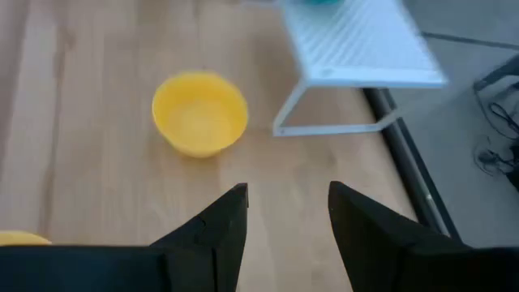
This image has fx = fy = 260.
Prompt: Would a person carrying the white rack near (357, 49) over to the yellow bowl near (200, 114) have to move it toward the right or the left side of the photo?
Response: left

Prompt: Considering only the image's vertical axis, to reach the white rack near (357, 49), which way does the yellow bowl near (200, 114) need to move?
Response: up

